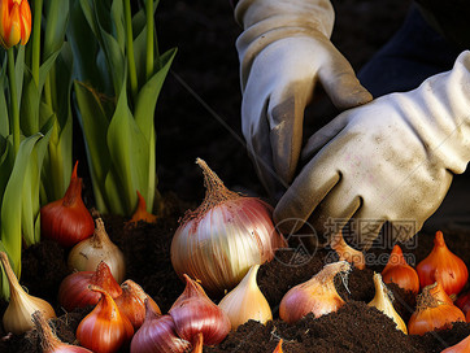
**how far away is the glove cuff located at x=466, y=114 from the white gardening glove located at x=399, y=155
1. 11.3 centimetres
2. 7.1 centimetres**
2.

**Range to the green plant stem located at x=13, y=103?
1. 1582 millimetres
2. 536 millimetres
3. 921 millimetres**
3.

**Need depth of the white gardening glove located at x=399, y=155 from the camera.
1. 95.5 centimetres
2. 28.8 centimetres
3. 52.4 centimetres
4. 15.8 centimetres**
1.

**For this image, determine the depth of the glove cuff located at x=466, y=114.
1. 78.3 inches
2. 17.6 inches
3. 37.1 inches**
3.

